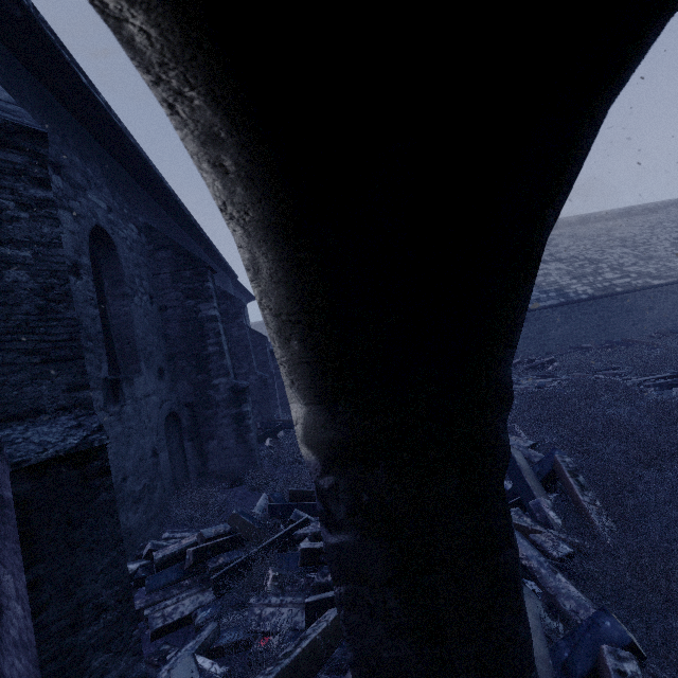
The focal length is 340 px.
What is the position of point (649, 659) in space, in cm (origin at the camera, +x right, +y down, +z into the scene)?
(184, 190, 201)

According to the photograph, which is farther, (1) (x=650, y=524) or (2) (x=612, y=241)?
(2) (x=612, y=241)

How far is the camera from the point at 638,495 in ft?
12.0

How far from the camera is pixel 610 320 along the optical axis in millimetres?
17562

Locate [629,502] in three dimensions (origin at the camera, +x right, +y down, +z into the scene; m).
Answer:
(2.91, 1.64, 3.40)

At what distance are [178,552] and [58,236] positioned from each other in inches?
158

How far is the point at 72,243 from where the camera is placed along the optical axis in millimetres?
4988

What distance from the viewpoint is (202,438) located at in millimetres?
7551

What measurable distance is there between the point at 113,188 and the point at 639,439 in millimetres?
10042

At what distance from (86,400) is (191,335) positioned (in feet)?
15.9

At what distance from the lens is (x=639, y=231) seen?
22516 mm

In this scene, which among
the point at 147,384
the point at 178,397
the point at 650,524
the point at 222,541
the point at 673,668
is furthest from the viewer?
the point at 178,397

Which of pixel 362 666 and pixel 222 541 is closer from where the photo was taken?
pixel 362 666

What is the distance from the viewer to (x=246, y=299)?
2314 centimetres

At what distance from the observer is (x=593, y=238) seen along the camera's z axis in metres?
22.3

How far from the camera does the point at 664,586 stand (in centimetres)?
246

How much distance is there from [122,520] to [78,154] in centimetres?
585

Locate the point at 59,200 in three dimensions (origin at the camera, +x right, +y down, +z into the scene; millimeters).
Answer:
(-4027, -1994, 4891)

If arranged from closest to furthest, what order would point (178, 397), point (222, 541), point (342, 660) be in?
point (342, 660) < point (222, 541) < point (178, 397)

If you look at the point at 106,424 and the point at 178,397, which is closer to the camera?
the point at 106,424

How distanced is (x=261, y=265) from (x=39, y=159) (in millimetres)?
3628

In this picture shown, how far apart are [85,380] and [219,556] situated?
2645 millimetres

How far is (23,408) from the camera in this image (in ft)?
8.65
